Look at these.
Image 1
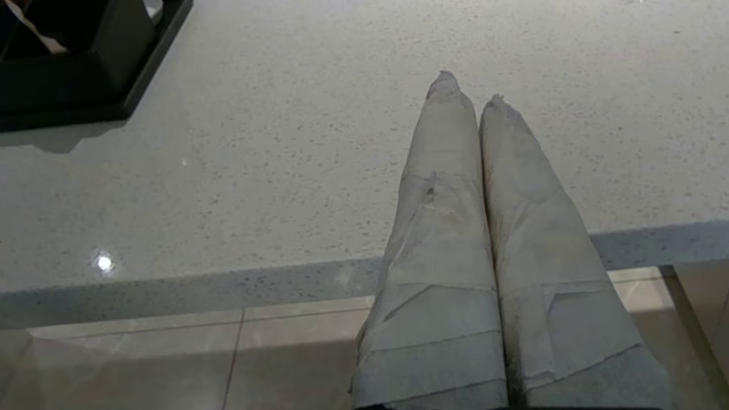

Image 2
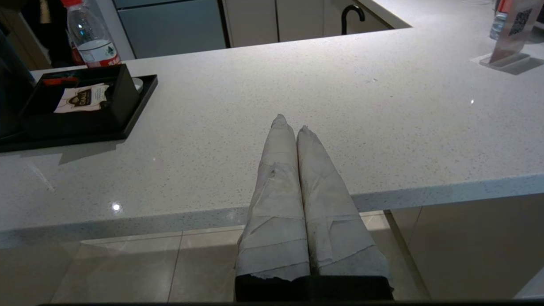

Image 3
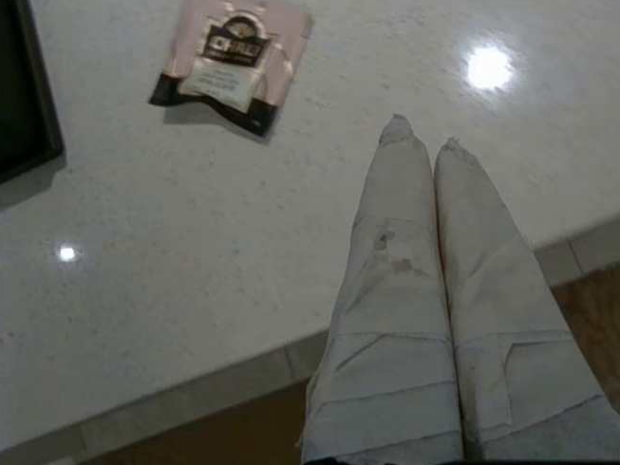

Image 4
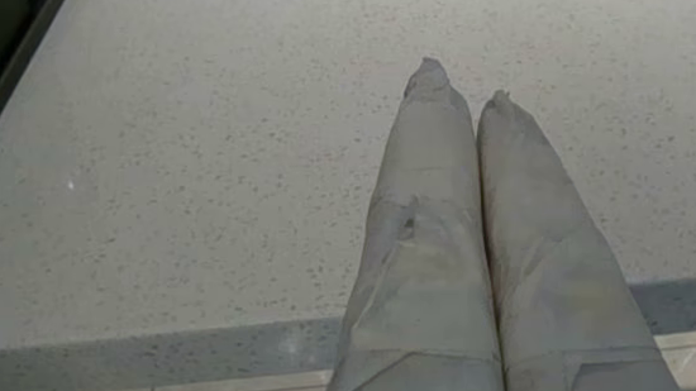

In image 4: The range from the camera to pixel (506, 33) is 53.8 cm.
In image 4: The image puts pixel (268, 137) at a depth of 48.7 cm.
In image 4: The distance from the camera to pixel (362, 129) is 48.0 cm.
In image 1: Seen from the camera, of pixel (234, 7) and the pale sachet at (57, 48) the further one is pixel (234, 7).
